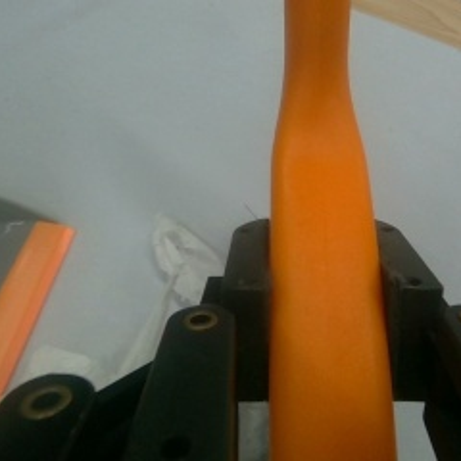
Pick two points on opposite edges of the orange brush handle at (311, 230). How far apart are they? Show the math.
True size ≈ 2.1 cm
Endpoints: (272, 232), (373, 229)
Size in the image = √((373 − 272)² + (232 − 229)²) = 101 px
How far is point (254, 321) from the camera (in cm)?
7.7
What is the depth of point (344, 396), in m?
0.071
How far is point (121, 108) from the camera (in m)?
0.243
